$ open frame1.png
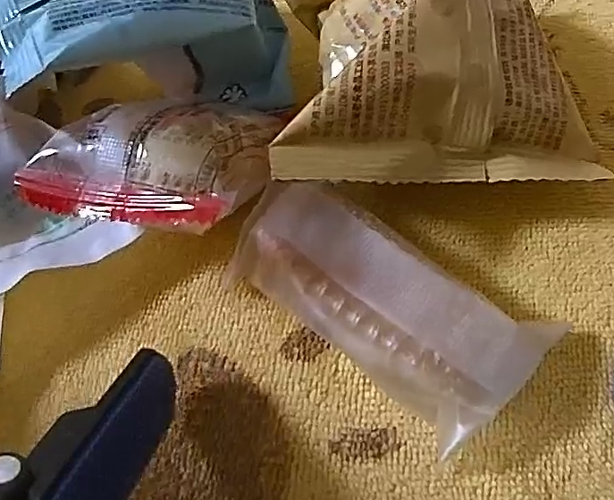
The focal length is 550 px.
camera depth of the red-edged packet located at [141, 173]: 11.0 centimetres
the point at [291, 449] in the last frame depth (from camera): 11.4 centimetres
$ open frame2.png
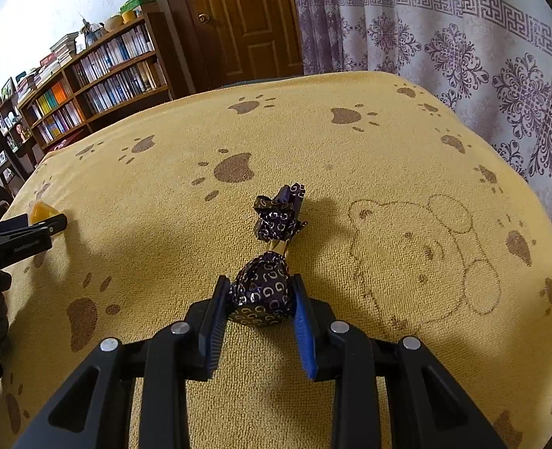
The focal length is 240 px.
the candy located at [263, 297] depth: 10.2 centimetres
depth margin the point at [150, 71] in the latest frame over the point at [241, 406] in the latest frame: 106.2 centimetres
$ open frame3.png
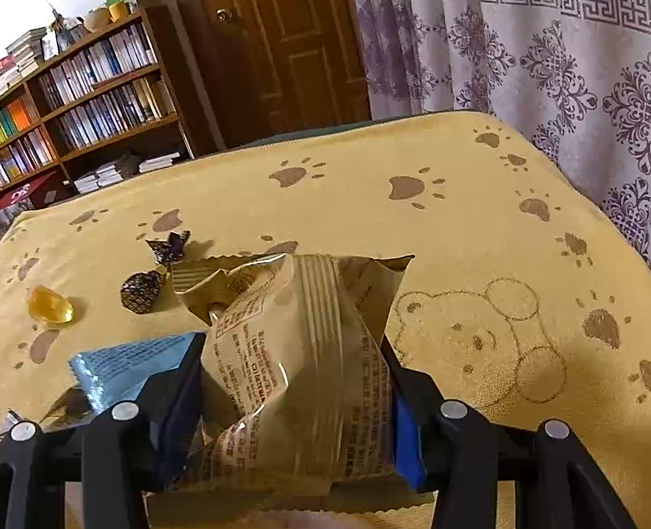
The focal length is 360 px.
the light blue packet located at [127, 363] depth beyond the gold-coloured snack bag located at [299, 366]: 7.7 centimetres
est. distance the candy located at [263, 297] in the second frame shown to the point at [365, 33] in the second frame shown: 98.2 centimetres
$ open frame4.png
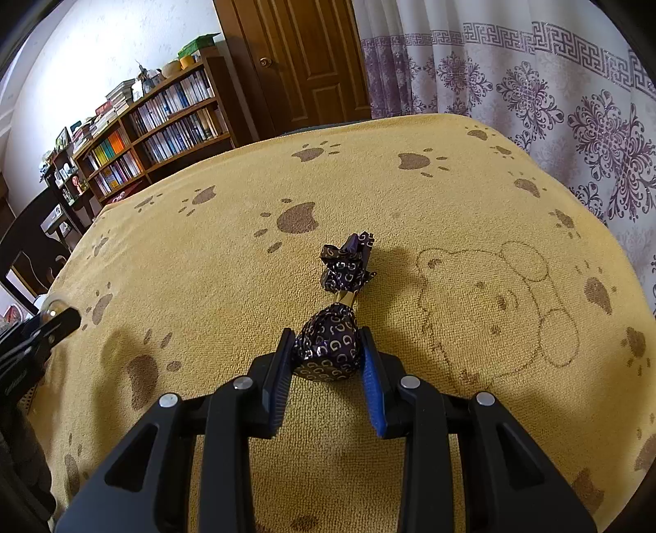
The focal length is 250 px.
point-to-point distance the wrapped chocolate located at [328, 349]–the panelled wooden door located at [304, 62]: 166.2 centimetres
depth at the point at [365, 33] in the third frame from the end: 64.3 centimetres
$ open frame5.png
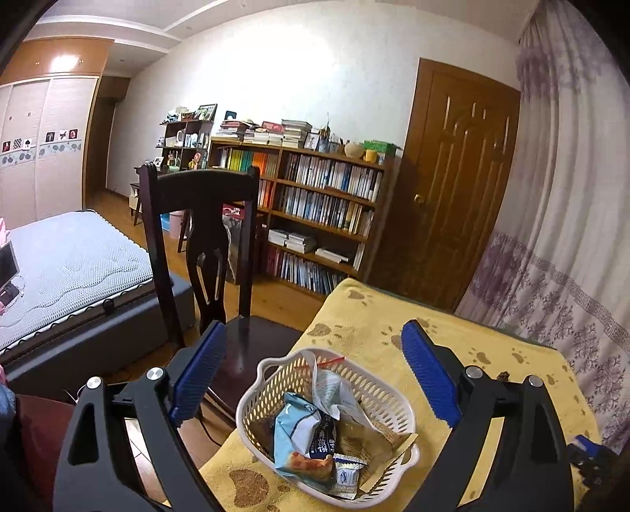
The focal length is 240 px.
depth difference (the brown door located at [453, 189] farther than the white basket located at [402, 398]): 128.4 centimetres
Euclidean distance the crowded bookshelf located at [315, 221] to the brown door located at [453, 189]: 108.7 centimetres
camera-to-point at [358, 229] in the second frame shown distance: 14.8 centimetres
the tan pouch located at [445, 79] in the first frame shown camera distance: 11.0 centimetres
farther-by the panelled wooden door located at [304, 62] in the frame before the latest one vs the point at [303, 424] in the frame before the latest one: 103.4 centimetres
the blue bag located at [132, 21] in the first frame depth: 11.8 centimetres
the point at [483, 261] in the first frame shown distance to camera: 12.6 centimetres
